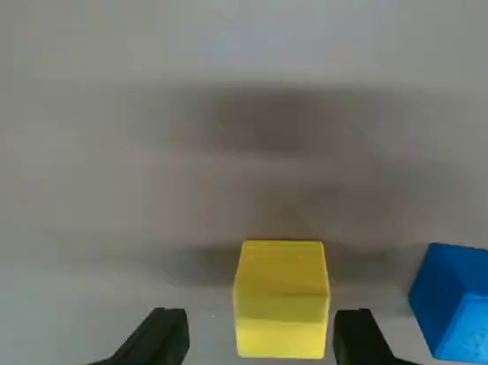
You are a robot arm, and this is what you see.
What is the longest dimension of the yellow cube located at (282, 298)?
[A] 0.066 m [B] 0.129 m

[A]

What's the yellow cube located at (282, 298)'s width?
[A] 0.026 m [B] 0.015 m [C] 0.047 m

[C]

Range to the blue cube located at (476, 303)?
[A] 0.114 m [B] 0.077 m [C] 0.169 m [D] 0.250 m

[C]

